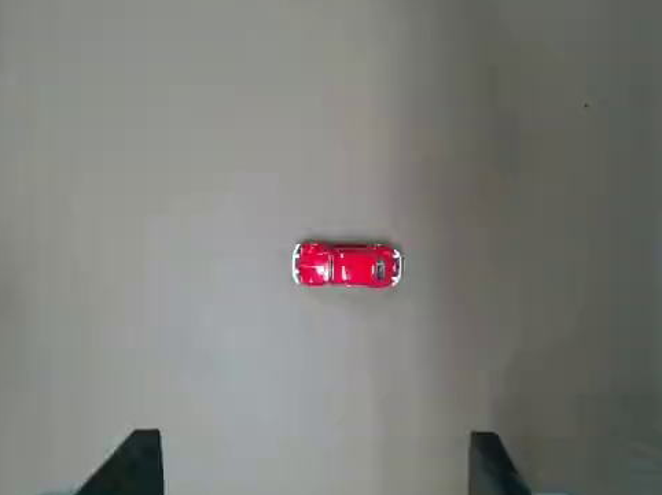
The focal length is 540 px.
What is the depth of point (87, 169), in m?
0.575
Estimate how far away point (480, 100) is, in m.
0.562
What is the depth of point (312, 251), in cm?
56.5
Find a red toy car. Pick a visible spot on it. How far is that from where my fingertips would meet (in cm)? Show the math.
Where the fingertips would meet: at (318, 440), depth ≈ 15.6 cm
Red toy car: at (322, 263), depth ≈ 56.1 cm
Ahead = object depth - fingertip depth = 56.1 - 15.6 = 40.5 cm
Right of the fingertips ≈ -1.8 cm
Down from the fingertips ≈ -5.5 cm
Distance = √(ahead² + right² + down²) = √(40.5² + (-1.8)² + (-5.5)²) = 40.9 cm
